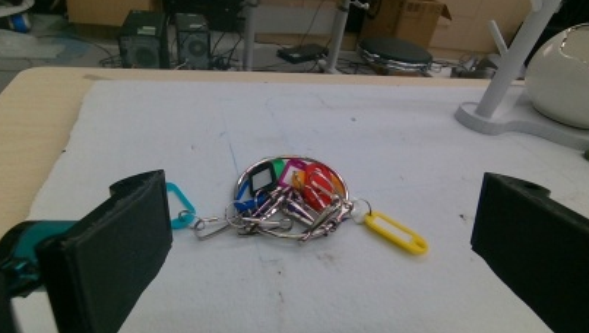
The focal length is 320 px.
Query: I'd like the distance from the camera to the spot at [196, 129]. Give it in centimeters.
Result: 29.8 centimeters
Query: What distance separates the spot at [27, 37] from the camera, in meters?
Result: 1.958 meters
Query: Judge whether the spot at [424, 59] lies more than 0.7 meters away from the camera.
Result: Yes
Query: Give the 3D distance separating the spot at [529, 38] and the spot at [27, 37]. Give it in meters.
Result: 2.613 meters
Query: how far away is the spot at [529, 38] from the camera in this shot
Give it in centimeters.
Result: 33.4 centimeters
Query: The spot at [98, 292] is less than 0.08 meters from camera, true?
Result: Yes
